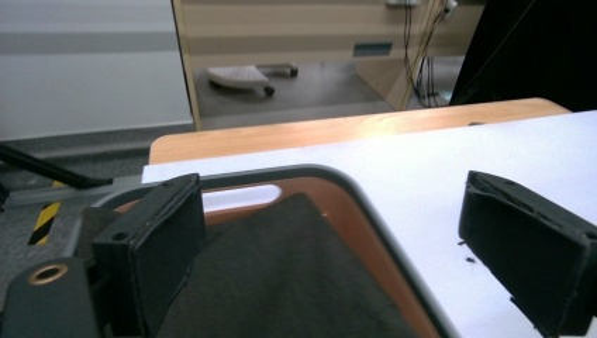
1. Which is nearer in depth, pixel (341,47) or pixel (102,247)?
Pixel (102,247)
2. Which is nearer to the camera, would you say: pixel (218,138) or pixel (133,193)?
Pixel (133,193)
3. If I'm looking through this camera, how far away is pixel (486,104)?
24.4 inches
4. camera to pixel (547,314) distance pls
2.8 inches
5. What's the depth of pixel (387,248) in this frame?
7.9 inches
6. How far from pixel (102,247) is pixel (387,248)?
6.9 inches
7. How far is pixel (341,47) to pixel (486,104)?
38.5 inches
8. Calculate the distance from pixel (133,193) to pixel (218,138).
10.0 inches
